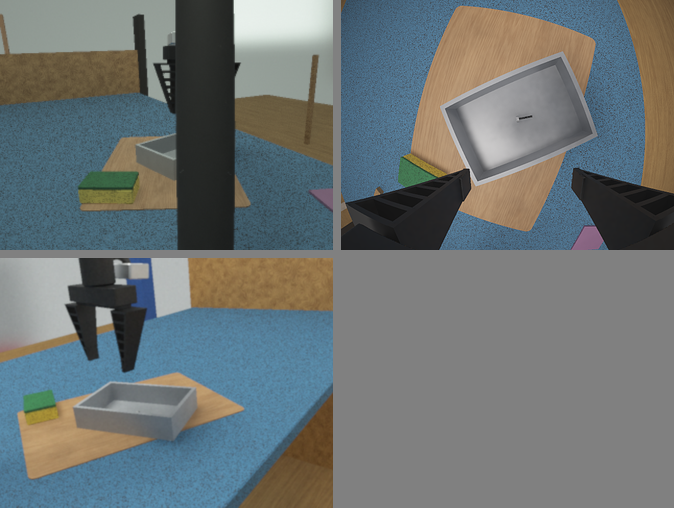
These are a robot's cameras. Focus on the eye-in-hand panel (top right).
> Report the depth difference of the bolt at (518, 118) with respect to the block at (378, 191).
approximately -4.2 cm
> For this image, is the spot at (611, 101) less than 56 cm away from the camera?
yes
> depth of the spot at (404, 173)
approximately 24.5 cm
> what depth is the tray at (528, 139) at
approximately 24.9 cm
